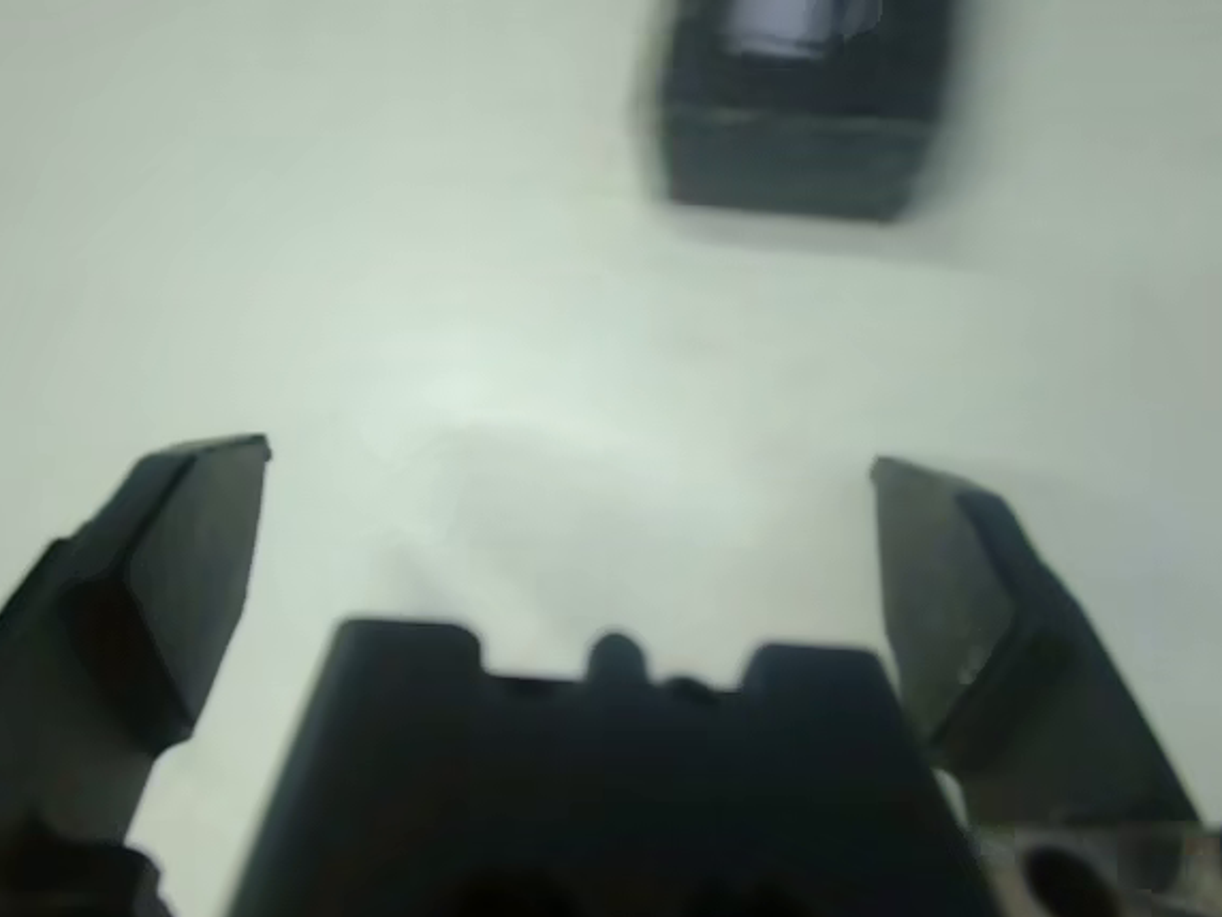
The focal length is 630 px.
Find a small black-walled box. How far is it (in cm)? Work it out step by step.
Pixel: (797, 105)
Endpoints: (659, 110), (941, 110)
Size in pixels = 941 - 659 = 282 px
Real size ≈ 5.0 cm
Depth = focal length · real size / size in pixels = 630 · 5.0 / 282 = 11.2 cm
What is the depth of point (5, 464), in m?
0.178
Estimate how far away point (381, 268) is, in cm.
15.9
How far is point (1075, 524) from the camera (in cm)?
11.1
